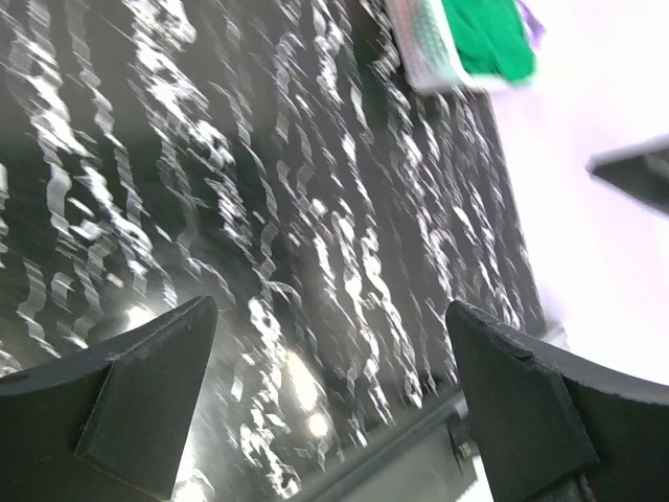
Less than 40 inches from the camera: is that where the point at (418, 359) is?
yes

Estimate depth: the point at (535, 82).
about 30.1 inches

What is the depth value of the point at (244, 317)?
about 16.5 inches

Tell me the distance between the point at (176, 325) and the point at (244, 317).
about 12.4 inches

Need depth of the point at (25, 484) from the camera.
about 2.5 inches

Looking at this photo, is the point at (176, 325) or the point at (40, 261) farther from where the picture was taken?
the point at (40, 261)

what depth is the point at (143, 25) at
about 15.5 inches

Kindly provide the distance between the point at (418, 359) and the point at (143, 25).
about 20.0 inches

